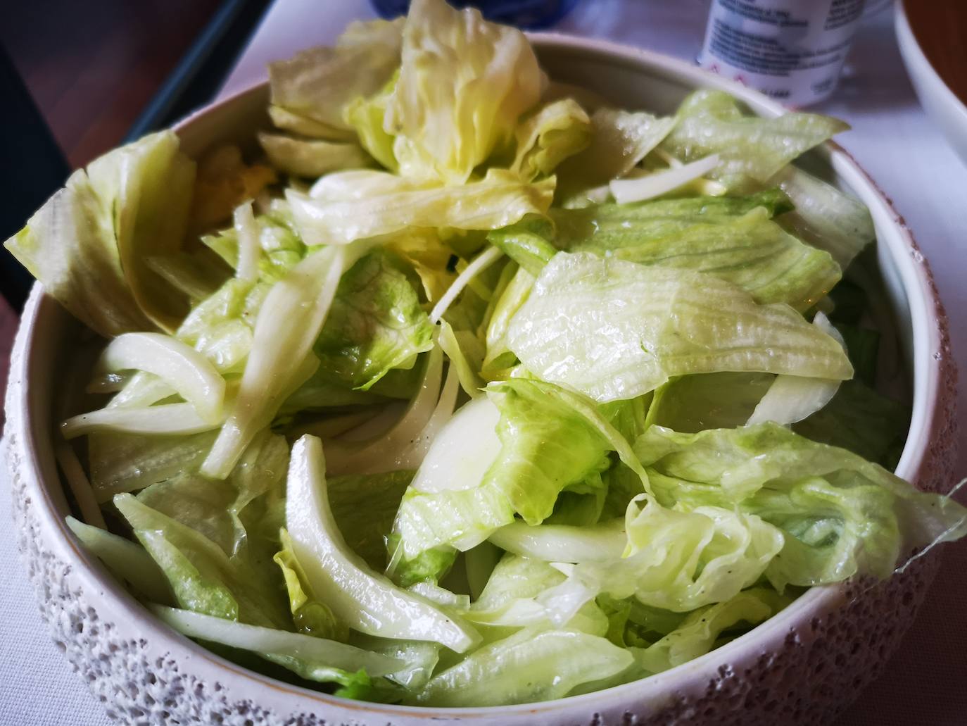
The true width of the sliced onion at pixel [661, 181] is 0.6 cm.
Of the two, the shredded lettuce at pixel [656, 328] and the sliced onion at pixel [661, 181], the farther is the sliced onion.
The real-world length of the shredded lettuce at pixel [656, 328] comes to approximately 8.0 cm.
